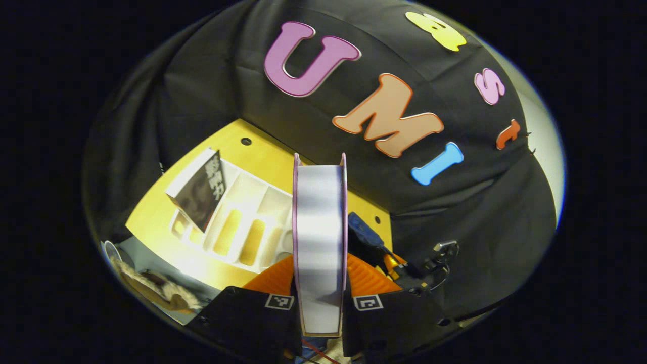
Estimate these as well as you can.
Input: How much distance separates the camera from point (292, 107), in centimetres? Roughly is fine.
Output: around 53 centimetres
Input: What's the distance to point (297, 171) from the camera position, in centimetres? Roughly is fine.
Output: around 10 centimetres
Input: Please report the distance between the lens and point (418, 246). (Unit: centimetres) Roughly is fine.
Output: around 85 centimetres
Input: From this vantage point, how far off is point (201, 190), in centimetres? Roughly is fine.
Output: around 29 centimetres
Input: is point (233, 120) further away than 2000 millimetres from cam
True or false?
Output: false
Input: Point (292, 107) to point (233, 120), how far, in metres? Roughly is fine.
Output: around 0.41 metres
